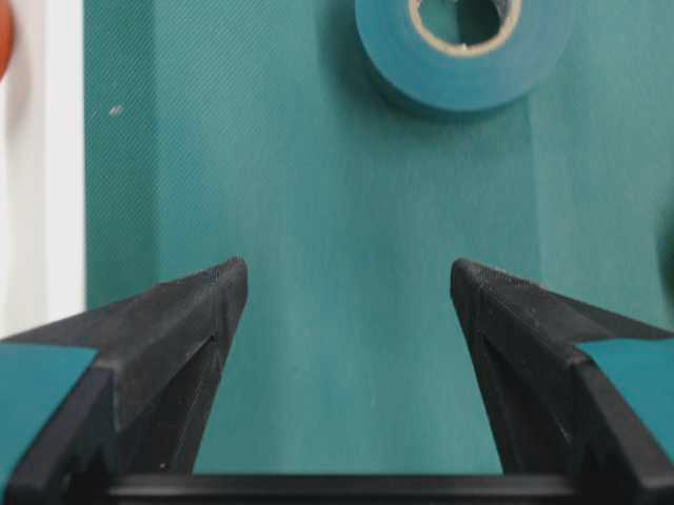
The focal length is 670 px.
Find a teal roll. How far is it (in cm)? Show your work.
Pixel: (463, 63)
Endpoints: (368, 57), (558, 57)
Size in the image = 558 − 368 = 190 px
Actual size ≈ 6.2 cm
Depth = focal length × actual size ÷ size in the image = 670 × 6.2 ÷ 190 = 21.9 cm
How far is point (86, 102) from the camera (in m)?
0.233
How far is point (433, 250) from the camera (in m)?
0.229
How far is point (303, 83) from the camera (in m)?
0.235
